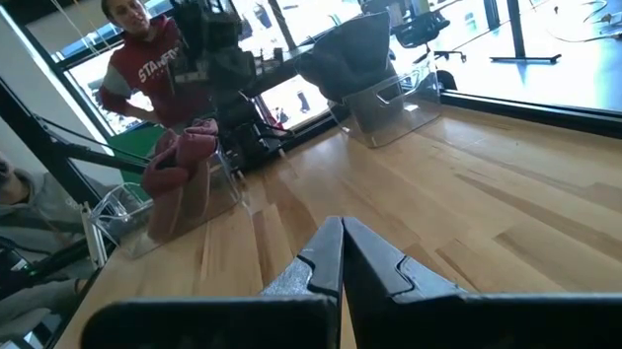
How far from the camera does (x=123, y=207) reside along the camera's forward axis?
0.65 meters

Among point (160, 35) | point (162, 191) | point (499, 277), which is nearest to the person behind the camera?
point (499, 277)

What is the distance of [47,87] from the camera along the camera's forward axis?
2.86 m

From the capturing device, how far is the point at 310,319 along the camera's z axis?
0.04 m

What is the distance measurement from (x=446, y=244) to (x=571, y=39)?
376.4 cm

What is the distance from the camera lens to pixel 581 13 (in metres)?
3.07

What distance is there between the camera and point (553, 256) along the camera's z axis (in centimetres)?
24.9

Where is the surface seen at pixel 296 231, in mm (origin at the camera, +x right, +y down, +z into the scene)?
(-19, 78, 441)

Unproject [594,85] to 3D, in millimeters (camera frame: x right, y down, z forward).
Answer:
(1935, -610, 2131)

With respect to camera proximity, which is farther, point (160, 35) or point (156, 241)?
point (160, 35)

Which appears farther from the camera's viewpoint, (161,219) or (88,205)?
(88,205)

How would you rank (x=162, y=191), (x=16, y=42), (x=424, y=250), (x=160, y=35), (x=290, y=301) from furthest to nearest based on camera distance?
(x=16, y=42), (x=160, y=35), (x=162, y=191), (x=424, y=250), (x=290, y=301)

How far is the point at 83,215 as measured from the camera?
67.5 centimetres

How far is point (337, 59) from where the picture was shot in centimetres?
60.7

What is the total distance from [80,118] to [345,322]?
3570 millimetres

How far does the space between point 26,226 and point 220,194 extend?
1020mm

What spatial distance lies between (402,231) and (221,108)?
481 mm

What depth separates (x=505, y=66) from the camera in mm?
3106

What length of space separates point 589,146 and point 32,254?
105.6cm

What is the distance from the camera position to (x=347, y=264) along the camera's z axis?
88 mm

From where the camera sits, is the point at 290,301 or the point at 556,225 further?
the point at 556,225

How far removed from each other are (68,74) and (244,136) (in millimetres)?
3204

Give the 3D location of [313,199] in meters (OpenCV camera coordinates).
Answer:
(0.004, 0.039, 0.499)
